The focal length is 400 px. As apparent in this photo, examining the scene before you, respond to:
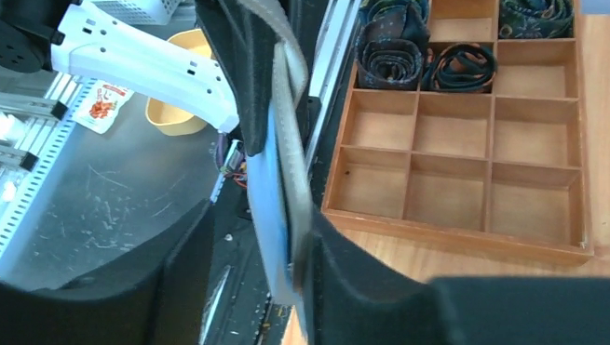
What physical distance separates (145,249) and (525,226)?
0.454 meters

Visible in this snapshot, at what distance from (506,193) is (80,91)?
0.729 meters

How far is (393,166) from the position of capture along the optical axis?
51.1 cm

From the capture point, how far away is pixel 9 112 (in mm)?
754

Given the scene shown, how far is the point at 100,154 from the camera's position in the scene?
2.144 ft

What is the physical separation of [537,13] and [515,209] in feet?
0.763

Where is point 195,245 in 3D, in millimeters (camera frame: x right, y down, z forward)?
(-29, 20, 105)

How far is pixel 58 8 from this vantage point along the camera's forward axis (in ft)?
1.131

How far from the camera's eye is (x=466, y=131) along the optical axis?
515 mm

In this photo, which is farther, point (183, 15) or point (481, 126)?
point (183, 15)

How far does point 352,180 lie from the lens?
20.59 inches

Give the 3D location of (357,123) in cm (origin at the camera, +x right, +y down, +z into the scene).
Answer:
(7.0, -6.8, 55.6)

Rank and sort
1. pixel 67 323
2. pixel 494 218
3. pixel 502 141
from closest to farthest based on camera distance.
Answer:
pixel 67 323
pixel 494 218
pixel 502 141

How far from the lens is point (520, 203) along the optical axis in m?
0.464

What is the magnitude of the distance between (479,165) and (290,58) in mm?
385

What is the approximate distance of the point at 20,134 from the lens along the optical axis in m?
0.728

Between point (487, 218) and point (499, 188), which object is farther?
point (499, 188)

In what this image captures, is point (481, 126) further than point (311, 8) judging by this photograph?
Yes

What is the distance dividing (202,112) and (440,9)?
14.98 inches

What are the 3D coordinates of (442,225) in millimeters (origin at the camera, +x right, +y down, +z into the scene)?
(142, 55, 430)

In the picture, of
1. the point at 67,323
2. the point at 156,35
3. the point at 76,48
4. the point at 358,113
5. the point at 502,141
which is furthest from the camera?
the point at 156,35

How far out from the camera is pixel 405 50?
0.530m

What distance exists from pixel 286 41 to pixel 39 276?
63.8 cm
